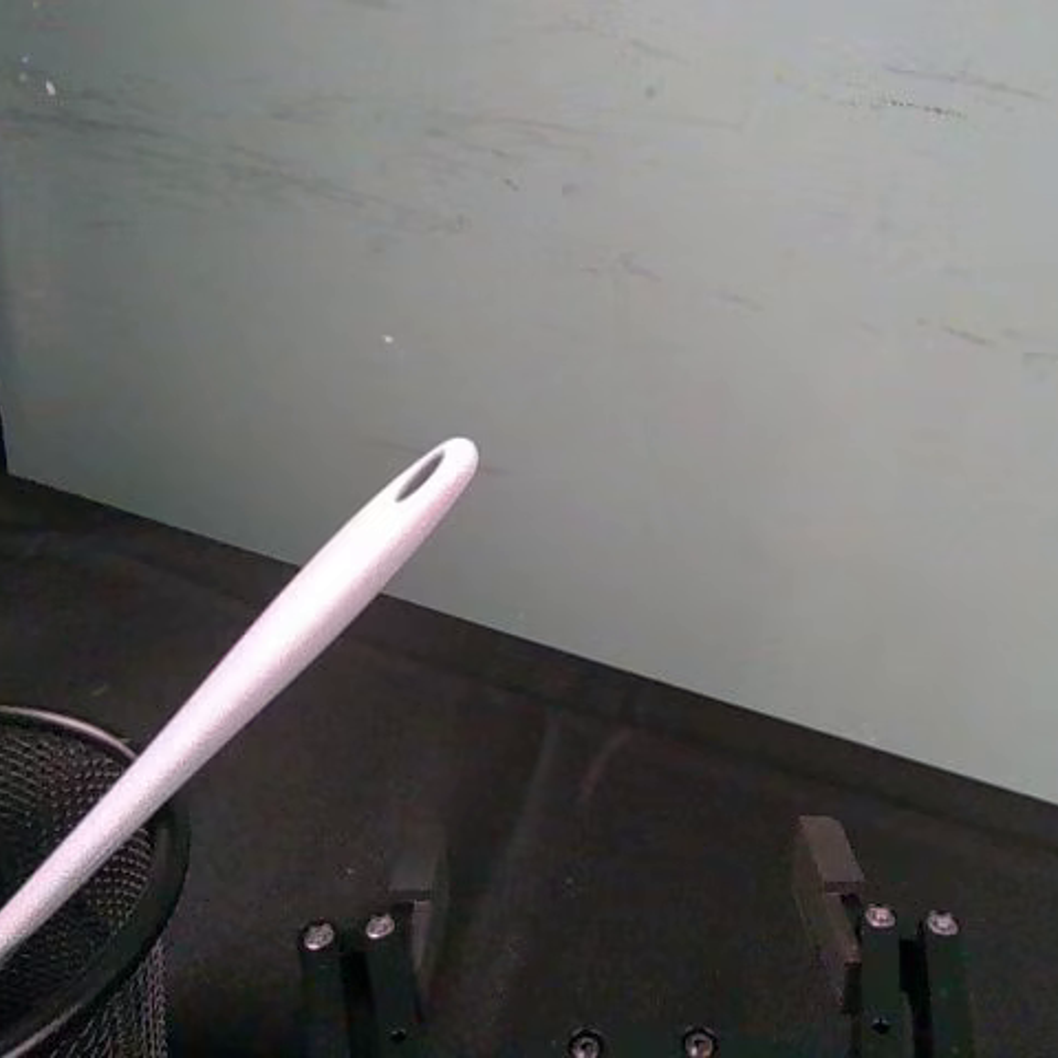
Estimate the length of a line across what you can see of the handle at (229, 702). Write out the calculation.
True size ~ 1.0 cm
Edge pixels: (206, 679), (248, 721)
Size in the image = sqrt((248 - 206)**2 + (721 - 679)**2) = 59 px
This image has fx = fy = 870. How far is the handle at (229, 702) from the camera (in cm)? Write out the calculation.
Depth = focal length * true size / size in the image = 870 * 1.0 / 59 = 14.7 cm
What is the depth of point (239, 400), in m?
0.776
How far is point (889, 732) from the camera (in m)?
0.716
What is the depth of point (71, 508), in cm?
44.0
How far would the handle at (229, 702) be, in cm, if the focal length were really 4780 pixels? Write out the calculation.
Depth = focal length * true size / size in the image = 4780 * 1.0 / 59 = 81.0 cm
